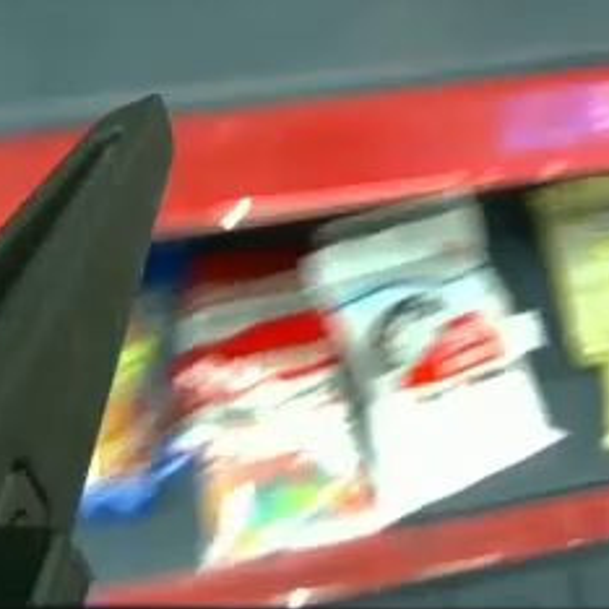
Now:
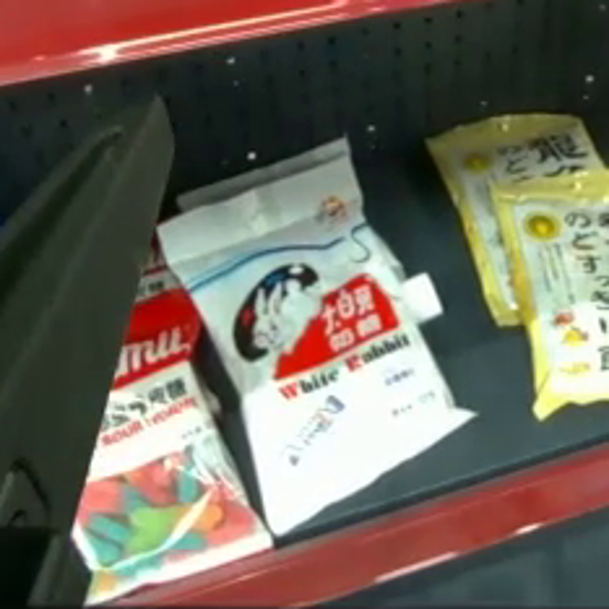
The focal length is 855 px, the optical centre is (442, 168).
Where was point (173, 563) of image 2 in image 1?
[307, 531]
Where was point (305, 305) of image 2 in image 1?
[428, 330]
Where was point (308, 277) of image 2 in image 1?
[431, 306]
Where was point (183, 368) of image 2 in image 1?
[334, 370]
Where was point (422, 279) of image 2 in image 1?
[530, 315]
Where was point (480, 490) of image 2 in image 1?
[560, 500]
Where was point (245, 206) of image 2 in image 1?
[383, 241]
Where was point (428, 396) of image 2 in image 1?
[528, 415]
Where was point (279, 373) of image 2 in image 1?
[403, 384]
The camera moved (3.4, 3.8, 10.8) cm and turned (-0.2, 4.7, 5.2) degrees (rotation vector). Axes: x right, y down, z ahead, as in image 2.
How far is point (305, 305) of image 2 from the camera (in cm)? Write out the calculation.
In image 1: (428, 330)
Lens distortion: small
Without the rotation = (428, 330) rotated by (0.2, -4.7, -5.2) degrees = (372, 331)
Parallax in x = 372 - 305 = 67 px
Pixels from centre = 372 - 442 = -70 px
Depth = (focal length * move right - pixels from centre * move ahead) / parallax = (855 * 3.4 - (-70) * 10.8) / 67 = (2907 - (-756)) / 67 = 3663 / 67 = 54.7 cm
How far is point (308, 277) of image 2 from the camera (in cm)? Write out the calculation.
In image 1: (431, 306)
Lens distortion: small
Without the rotation = (431, 306) rotated by (0.2, -4.7, -5.2) degrees = (373, 307)
Parallax in x = 373 - 308 = 65 px
Pixels from centre = 373 - 442 = -69 px
Depth = (focal length * move right - pixels from centre * move ahead) / parallax = (855 * 3.4 - (-69) * 10.8) / 65 = (2907 - (-745.2)) / 65 = 3652.2 / 65 = 56.2 cm
